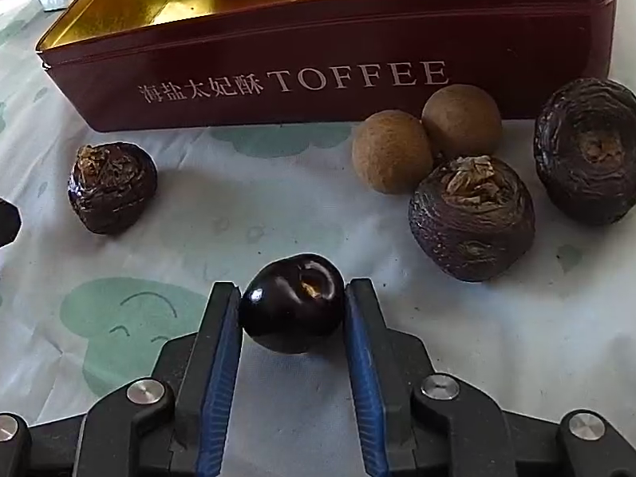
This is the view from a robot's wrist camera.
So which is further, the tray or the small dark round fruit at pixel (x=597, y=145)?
the tray
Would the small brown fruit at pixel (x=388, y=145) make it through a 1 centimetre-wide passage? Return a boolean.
false
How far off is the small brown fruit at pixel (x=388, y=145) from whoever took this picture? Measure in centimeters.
13.7 centimetres
